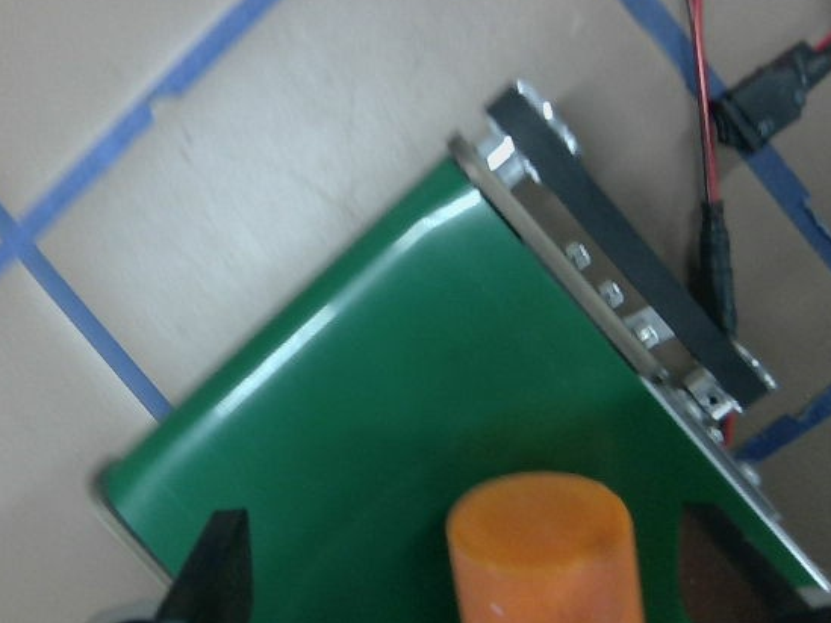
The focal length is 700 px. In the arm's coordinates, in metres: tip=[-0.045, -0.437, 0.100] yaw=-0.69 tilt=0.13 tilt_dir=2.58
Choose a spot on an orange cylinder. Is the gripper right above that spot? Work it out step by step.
Orange cylinder: at (542, 540)
Where the gripper would land: (465, 456)
Offset right in the picture ≈ 0.020 m
Offset up in the picture ≈ -0.010 m
Picture right, in the arm's axes = (cos(yaw), sin(yaw)) = (cos(-0.69), sin(-0.69)) = (0.771, -0.637)
Picture up, in the arm's axes = (-sin(yaw), cos(yaw)) = (0.637, 0.771)
Move = offset right * picture right + offset up * picture up = 0.020 * (0.771, -0.637) + (-0.010) * (0.637, 0.771) = (0.009, -0.020) m
Target = tip + move = (-0.045, -0.437) + (0.009, -0.020) = (-0.036, -0.457) m
Distance to move = sqrt(0.009^2 + (-0.020)^2) = 0.022 m
Lined up (within 0.02 m)? 0.022 >= 0.02, so no
